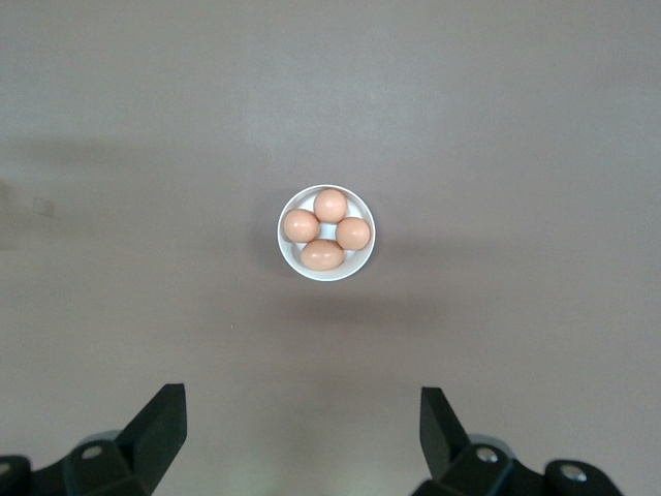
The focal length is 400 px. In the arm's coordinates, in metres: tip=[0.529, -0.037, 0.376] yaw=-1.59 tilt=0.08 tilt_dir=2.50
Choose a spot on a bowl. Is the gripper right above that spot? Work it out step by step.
Bowl: pixel (327, 233)
Where the gripper would land: (333, 249)
Gap right in the picture ~ -0.009 m
Gap up in the picture ~ 0.016 m
Picture right, in the arm's axes = (cos(yaw), sin(yaw)) = (cos(-1.59), sin(-1.59)) = (-0.019, -1.000)
Picture up, in the arm's axes = (-sin(yaw), cos(yaw)) = (1.000, -0.019)
Move = gap right * picture right + gap up * picture up = -0.009 * (-0.019, -1.000) + 0.016 * (1.000, -0.019) = (0.016, 0.009) m
New position = tip + move = (0.529, -0.037) + (0.016, 0.009) = (0.545, -0.028) m
Length of the move = sqrt(0.016**2 + 0.009**2) = 0.018 m
Lined up (within 0.02 m)? 0.018 < 0.02, so yes
